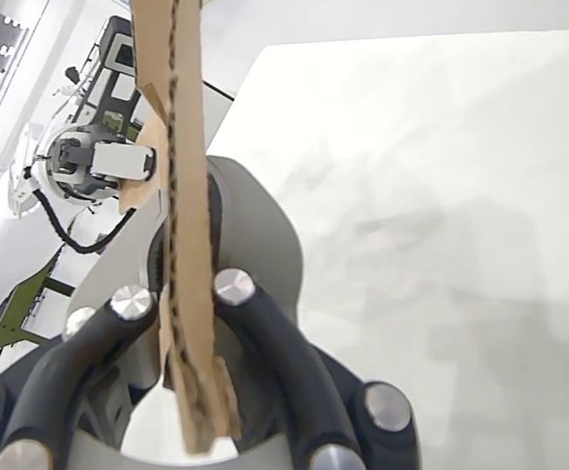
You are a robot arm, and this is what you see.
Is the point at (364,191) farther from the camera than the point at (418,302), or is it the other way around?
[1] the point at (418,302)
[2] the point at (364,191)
[2] the point at (364,191)
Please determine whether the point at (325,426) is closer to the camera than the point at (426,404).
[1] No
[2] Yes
[2] Yes
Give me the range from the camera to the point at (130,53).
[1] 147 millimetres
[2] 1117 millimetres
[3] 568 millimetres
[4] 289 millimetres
[4] 289 millimetres
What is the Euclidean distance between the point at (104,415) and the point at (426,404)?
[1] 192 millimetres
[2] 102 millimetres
[1] 192 millimetres
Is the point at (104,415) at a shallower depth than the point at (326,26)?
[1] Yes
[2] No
[1] Yes
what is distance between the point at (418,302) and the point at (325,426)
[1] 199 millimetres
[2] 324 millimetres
[1] 199 millimetres
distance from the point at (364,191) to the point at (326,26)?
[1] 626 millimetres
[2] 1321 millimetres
[2] 1321 millimetres
